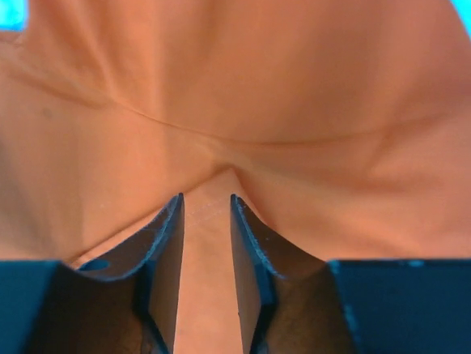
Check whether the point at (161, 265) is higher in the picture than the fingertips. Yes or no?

no

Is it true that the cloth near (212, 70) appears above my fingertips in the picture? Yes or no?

yes

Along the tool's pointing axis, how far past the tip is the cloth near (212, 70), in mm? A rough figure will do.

53 millimeters

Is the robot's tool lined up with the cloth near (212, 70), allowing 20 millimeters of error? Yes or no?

no

